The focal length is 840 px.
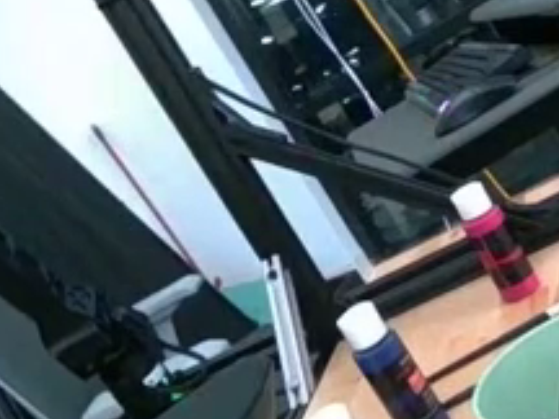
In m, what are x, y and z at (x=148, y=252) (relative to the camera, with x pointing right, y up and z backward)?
(-0.497, -0.167, -3.321)

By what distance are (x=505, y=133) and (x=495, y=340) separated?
20.28 inches

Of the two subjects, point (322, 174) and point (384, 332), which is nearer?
point (384, 332)

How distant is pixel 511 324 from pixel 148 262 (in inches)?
107.18

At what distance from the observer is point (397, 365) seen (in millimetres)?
541

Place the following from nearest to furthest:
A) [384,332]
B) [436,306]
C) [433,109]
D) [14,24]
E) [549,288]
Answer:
[384,332] < [549,288] < [436,306] < [433,109] < [14,24]

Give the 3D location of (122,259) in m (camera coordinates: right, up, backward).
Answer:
(-0.566, -0.187, -3.158)

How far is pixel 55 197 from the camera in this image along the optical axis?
3.159 meters

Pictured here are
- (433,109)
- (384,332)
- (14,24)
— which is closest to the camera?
(384,332)

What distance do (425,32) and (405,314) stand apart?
2.959m

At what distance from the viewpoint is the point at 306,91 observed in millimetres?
3726

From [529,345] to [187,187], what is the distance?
3.307m

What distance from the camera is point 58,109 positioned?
11.564 feet

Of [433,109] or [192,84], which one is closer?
[192,84]

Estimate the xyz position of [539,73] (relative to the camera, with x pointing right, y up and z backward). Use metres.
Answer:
(0.363, 0.189, -1.156)

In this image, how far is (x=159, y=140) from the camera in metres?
3.604

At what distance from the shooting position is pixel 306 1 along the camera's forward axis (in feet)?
11.974

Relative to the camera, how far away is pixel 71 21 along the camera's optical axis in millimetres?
3530

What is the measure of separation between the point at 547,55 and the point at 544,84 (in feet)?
0.453

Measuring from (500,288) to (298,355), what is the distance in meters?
0.204

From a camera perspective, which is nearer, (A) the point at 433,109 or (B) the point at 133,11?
(B) the point at 133,11

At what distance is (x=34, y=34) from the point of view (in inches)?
137.44

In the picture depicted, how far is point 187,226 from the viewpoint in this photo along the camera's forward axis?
141.82 inches
